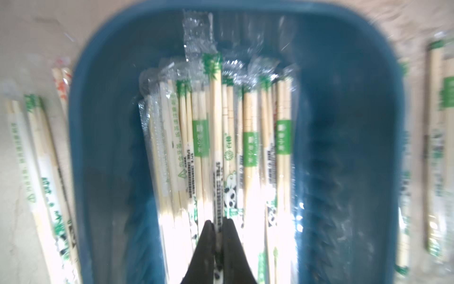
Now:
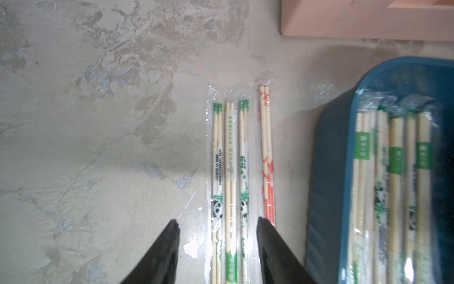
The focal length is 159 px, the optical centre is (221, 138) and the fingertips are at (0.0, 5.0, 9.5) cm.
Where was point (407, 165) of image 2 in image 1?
[263, 152]
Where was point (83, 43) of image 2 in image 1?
out of view
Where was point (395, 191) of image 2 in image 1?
[249, 187]
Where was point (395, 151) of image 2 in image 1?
[247, 137]
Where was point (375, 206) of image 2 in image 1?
[223, 212]
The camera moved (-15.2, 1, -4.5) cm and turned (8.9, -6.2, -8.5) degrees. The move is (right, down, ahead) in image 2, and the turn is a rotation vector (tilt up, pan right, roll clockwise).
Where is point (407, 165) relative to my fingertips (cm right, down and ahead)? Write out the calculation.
Match in image 1: (263, 152)
Lens distortion: small
Without the rotation = (263, 152) rotated by (-8.9, 6.2, 8.5) degrees = (279, 186)
Disparity in x = 279 - 407 = -128 px
Pixels from centre = 279 - 221 = 58 px
Depth = (focal length × move right - pixels from centre × move ahead) / disparity = (159 × (-15.2) - 58 × (-4.5)) / (-128) = (-2416.8 - (-261)) / (-128) = -2155.8 / (-128) = 16.8 cm
Right of the camera ≈ 19.9 cm
Down from the camera ≈ 2.7 cm
From the fingertips = (right, down, depth) - fingertips = (19.9, 2.7, 16.8) - (0.0, 5.0, 9.5) = (19.9, -2.3, 7.3) cm
Between the fingers? no
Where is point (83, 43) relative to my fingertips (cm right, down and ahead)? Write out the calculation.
Match in image 1: out of view, so can't triangulate
Estimated depth ≈ 18.8 cm
Right of the camera ≈ -16.3 cm
Down from the camera ≈ -10.6 cm
From the fingertips = (right, down, depth) - fingertips = (-16.3, -10.6, 18.8) - (0.0, 5.0, 9.5) = (-16.3, -15.6, 9.3) cm
Between the fingers? no
